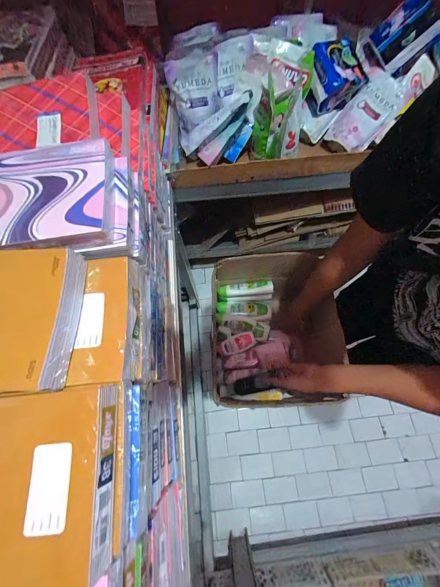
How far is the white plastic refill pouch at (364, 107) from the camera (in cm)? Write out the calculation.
Opposite edges: (398, 80), (338, 144)
Actual size ≈ 24.1 cm
Size in pixels = √((398 - 338)² + (144 - 80)²) = 88 px
Focal length ≈ 250 px
Depth = focal length × actual size / size in pixels = 250 × 24.1 / 88 = 68.5 cm
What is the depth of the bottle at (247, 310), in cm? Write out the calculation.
Opposite edges: (216, 311), (272, 311)
Actual size ≈ 17.5 cm
Size in pixels = 272 - 216 = 56 px
Depth = focal length × actual size / size in pixels = 250 × 17.5 / 56 = 78.1 cm
